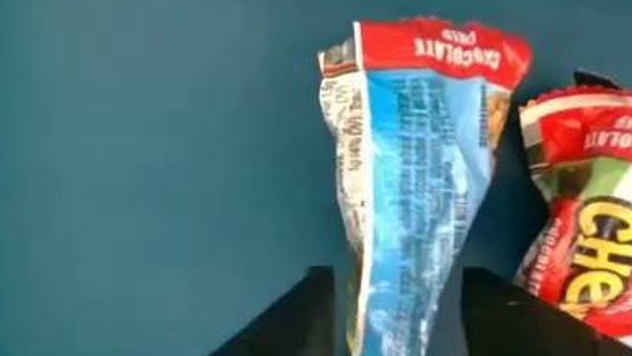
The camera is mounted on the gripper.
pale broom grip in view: Nope
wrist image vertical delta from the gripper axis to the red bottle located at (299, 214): Not visible
